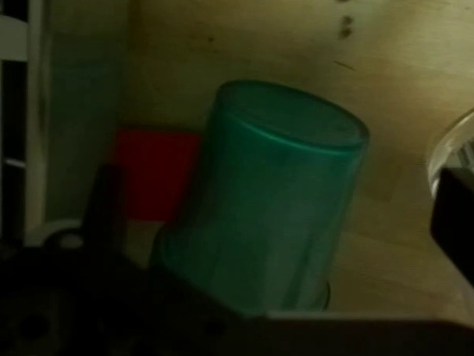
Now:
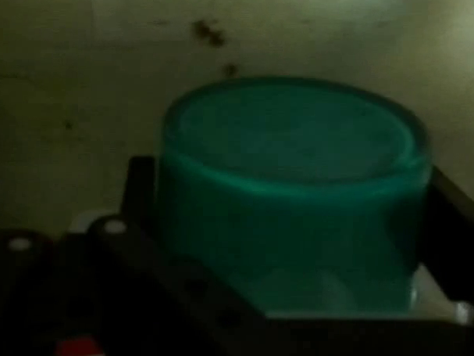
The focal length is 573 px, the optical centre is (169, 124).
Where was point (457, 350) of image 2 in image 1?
on the gripper
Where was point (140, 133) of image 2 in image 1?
[264, 55]
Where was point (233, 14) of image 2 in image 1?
out of view
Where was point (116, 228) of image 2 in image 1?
on the gripper
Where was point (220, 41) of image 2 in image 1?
out of view
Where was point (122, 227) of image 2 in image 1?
on the gripper
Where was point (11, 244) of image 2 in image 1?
on the gripper
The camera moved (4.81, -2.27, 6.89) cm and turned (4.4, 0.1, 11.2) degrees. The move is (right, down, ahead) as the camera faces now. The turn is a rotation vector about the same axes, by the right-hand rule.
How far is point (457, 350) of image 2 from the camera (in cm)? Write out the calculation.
In image 1: it moves with the camera, so can't triangulate
Estimated depth ≈ 8.9 cm
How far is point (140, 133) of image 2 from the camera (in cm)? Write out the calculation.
In image 1: (264, 55)
Lens distortion: small
With the camera's turn undone = (264, 55) rotated by (-4.4, -0.1, -11.2) degrees = (251, 82)
Disparity in x = 251 - 140 = 111 px
Pixels from centre = 251 - 169 = 82 px
Depth = (focal length * move right - pixels from centre * move ahead) / disparity = (573 * 4.81 - 82 * 6.89) / 111 = (2756.13 - 564.98) / 111 = 2191.15 / 111 = 19.7 cm
